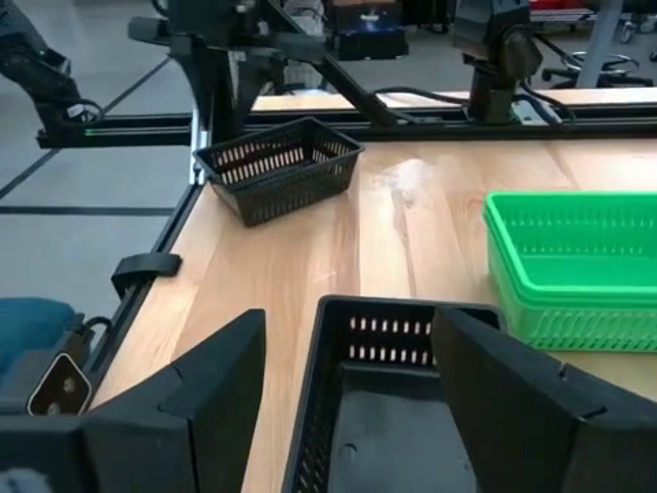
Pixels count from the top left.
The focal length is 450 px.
In order to align with the black basket @ (266, 159), should the arm translate left or right? Left.
Compute the lateral displacement of the green basket @ (615, 264) from the center of the fingertips. No need to be exact. 241mm right.
Estimate how much forward motion is left before the fingertips come level with the green basket @ (615, 264). No need to be exact. About 236mm.
